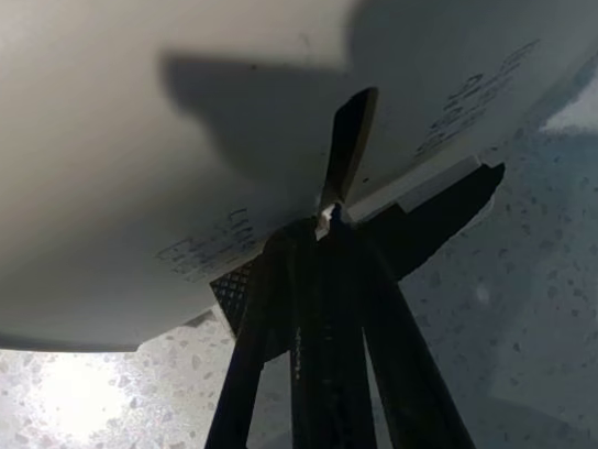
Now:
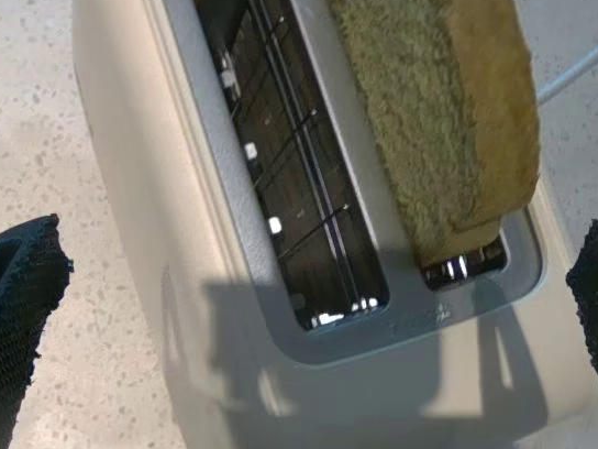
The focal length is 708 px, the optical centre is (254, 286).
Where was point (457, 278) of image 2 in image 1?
out of view
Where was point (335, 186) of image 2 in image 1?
out of view
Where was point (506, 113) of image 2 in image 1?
out of view
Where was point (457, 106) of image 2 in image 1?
out of view
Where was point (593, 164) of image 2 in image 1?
out of view
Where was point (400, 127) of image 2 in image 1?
out of view
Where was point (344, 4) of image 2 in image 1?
out of view
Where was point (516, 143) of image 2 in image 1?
out of view
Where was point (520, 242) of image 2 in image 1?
out of view
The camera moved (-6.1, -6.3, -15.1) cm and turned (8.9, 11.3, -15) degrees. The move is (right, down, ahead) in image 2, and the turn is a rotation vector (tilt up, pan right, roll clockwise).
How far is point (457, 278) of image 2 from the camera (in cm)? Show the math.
In image 1: out of view, so can't triangulate
Estimated depth ≈ 21.7 cm
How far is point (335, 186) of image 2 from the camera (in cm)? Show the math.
In image 1: out of view, so can't triangulate
Estimated depth ≈ 22.7 cm
